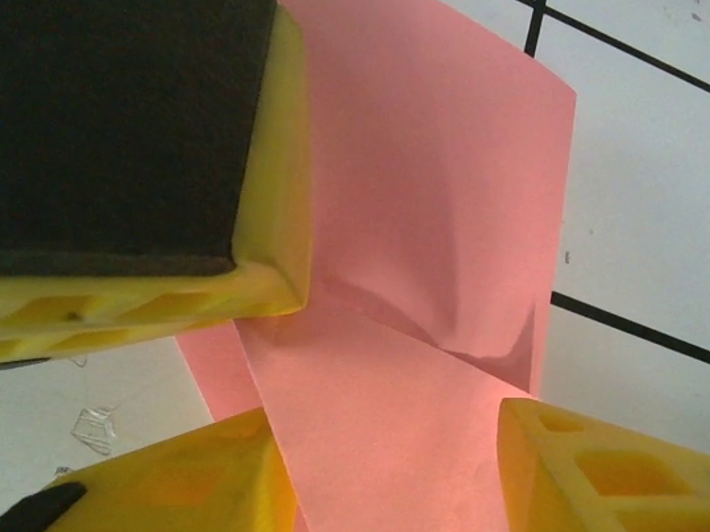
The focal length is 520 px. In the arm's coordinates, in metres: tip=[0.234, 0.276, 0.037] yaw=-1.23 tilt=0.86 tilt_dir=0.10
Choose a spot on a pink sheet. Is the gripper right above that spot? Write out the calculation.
Pink sheet: at (441, 128)
Spot straight below the gripper: (375, 431)
Error right in the picture ~ 0.020 m
Error up in the picture ~ 0.081 m
Picture right, in the arm's axes = (cos(yaw), sin(yaw)) = (cos(-1.23), sin(-1.23)) = (0.334, -0.942)
Picture up, in the arm's axes = (-sin(yaw), cos(yaw)) = (0.942, 0.334)
Move = error right * picture right + error up * picture up = 0.020 * (0.334, -0.942) + 0.081 * (0.942, 0.334) = (0.083, 0.008) m
New position = tip + move = (0.234, 0.276) + (0.083, 0.008) = (0.317, 0.284) m
Length of the move = sqrt(0.083**2 + 0.008**2) = 0.083 m
Lined up (within 0.02 m)? 0.083 >= 0.02, so no
